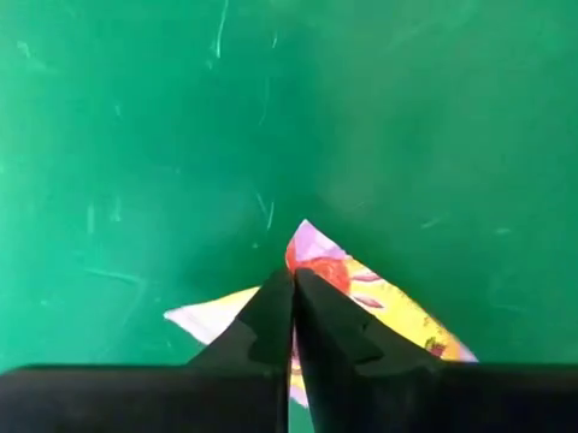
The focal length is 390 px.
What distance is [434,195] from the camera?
12.8 cm

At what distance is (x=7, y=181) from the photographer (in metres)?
0.117

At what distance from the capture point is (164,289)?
13.8 centimetres

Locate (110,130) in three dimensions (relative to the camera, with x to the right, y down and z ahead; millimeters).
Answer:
(-53, -26, 112)

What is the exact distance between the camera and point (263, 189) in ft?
0.404

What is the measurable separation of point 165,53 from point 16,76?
0.043m

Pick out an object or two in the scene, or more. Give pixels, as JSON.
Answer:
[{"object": "yellow candy packet", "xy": [384, 310]}]

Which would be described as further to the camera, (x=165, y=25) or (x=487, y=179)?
(x=487, y=179)

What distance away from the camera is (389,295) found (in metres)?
0.137

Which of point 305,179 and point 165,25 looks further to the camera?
point 305,179

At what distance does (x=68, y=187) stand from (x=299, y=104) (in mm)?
77

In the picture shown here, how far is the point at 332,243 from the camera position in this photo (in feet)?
0.428

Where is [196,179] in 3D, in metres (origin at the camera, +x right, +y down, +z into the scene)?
(-0.029, -0.011, 0.120)

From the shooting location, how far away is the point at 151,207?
0.405 feet

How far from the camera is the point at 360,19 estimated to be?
10.4 centimetres

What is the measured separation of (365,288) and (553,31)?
0.090 meters
